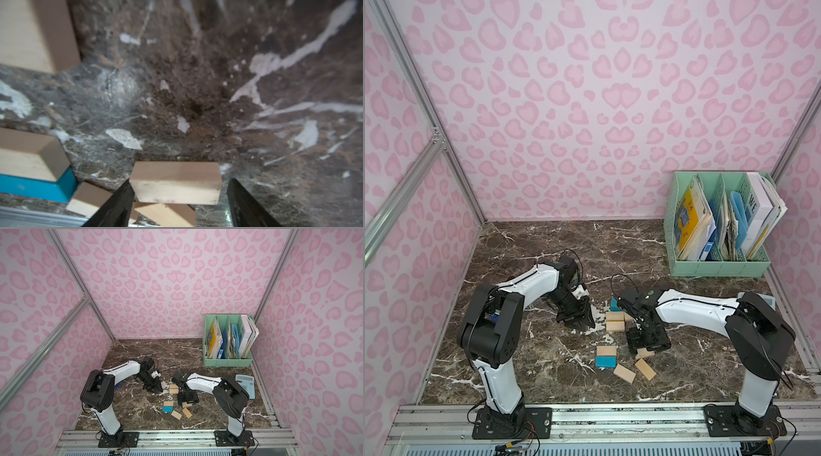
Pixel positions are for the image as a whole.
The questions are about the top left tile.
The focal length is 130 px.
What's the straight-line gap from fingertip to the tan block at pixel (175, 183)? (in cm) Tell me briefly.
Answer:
2 centimeters, roughly.
